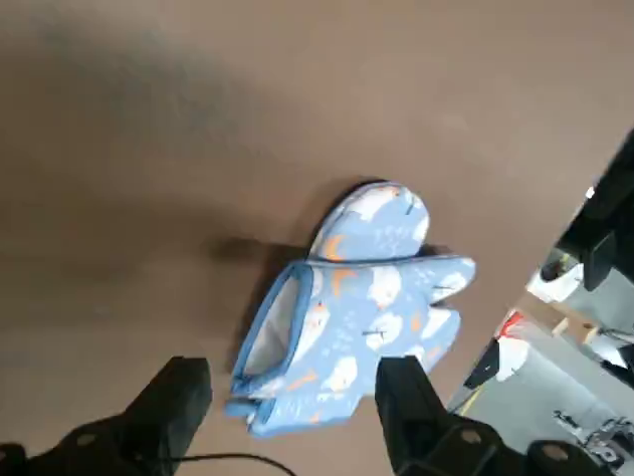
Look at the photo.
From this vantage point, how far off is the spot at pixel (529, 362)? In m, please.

Its depth is about 2.765 m.

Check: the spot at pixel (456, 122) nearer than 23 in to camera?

Yes

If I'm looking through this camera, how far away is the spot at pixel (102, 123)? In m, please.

I'd say 0.202 m.

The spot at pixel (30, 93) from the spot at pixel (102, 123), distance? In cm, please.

~3.1 cm

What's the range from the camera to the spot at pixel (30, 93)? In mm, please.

183 mm.

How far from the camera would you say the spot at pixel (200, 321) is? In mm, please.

Around 290 mm.

